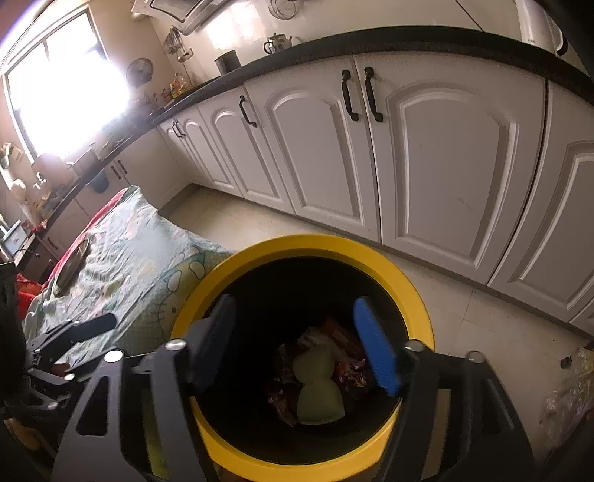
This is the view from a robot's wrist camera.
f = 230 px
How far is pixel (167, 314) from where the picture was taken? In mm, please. About 230 millimetres
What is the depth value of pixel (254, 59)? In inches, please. About 41.0 inches
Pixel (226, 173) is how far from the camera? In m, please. About 1.164 metres
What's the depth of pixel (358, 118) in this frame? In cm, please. About 45.9 centimetres
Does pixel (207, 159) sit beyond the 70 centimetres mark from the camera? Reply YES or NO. YES
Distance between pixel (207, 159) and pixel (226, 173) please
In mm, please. About 180 millimetres
